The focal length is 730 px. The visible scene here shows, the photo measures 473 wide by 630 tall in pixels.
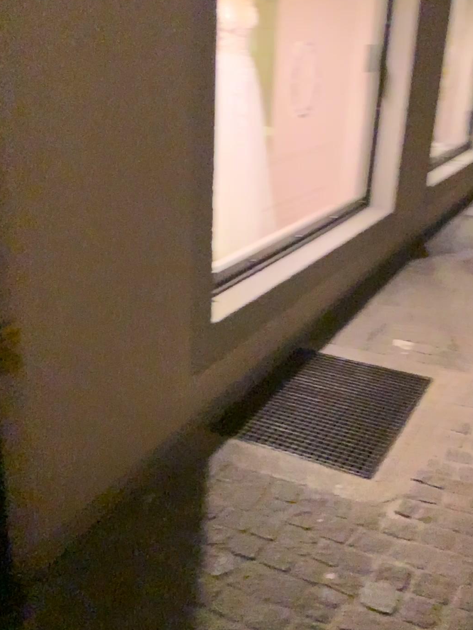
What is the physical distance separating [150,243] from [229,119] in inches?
96.9

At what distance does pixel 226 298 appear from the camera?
118 inches

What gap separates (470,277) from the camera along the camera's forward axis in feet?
15.2

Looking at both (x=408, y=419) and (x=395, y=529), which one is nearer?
(x=395, y=529)

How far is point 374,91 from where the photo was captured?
4535mm

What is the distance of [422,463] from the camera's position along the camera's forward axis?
2552 millimetres

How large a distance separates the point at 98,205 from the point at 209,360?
3.42 feet

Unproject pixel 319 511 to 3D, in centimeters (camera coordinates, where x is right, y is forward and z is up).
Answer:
(26, 227, -62)

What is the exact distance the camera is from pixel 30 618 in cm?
179

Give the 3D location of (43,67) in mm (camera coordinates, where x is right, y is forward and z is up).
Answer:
(-447, 1702, 573)

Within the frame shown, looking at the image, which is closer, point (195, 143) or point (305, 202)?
point (195, 143)

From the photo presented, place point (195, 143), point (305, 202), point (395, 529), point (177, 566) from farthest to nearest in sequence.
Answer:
1. point (305, 202)
2. point (195, 143)
3. point (395, 529)
4. point (177, 566)

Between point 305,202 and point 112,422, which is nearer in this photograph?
point 112,422

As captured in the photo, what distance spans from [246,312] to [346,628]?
5.11 feet

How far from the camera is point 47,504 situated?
6.64ft

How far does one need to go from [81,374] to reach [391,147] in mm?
3269

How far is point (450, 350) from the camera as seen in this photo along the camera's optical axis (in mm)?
3534

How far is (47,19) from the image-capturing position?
1.69 m

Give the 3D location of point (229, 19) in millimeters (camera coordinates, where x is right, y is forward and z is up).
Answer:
(-39, 4257, 1701)

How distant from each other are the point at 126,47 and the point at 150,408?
1151mm

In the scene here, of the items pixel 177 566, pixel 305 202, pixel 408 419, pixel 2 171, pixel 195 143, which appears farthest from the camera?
pixel 305 202

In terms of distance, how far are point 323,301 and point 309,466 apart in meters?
1.54

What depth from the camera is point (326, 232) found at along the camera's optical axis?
13.6 feet
